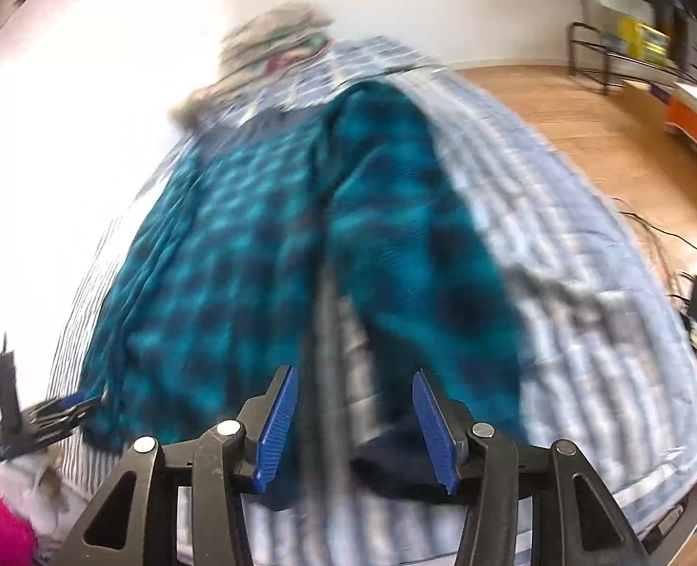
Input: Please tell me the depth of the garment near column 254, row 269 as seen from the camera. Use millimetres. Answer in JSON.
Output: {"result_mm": 257}
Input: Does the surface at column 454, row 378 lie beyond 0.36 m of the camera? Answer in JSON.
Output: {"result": false}
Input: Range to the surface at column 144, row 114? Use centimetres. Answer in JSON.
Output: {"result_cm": 80.6}
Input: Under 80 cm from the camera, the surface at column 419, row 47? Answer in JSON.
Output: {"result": false}
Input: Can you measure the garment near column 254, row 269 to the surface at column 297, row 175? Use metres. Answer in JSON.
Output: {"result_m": 0.137}
